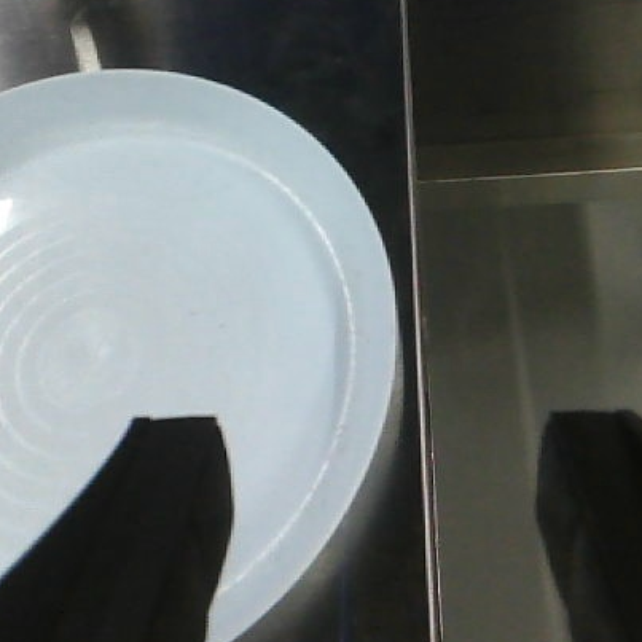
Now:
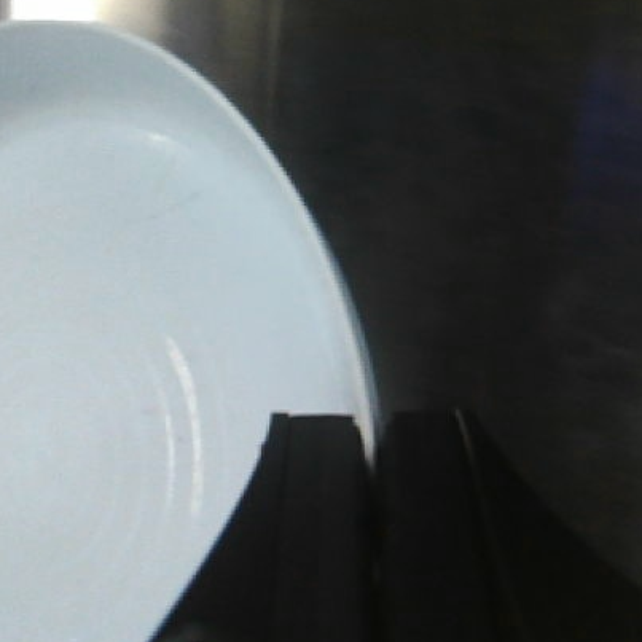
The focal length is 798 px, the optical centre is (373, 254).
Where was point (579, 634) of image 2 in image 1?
on the gripper
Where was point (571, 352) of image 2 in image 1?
[280, 68]
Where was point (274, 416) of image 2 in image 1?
on the gripper
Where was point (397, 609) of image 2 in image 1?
on the gripper
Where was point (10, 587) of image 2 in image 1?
out of view
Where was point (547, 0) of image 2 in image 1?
out of view
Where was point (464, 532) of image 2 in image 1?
on the gripper
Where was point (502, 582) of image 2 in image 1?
on the gripper
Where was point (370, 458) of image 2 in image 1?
on the gripper
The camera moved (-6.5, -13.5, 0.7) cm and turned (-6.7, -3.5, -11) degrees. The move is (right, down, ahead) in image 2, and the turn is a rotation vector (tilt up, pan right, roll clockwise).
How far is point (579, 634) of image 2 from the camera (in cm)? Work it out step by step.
In image 1: it moves with the camera, so can't triangulate
Depth by eye ≈ 7.0 cm
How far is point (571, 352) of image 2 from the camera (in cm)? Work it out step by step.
In image 1: (280, 68)
Lens distortion: small
With the camera's turn undone = (280, 68) rotated by (6.7, 3.5, 11) degrees = (374, -42)
Parallax in y = -42 - 352 = -394 px
Pixels from centre = -42 - 254 = -296 px
Depth = (focal length · move down - pixels from centre · move ahead) / parallax = (798 · (-13.5) - (-296) · 0.7) / (-394) = (-10773 - (-207.2)) / (-394) = -10565.8 / (-394) = 26.8 cm
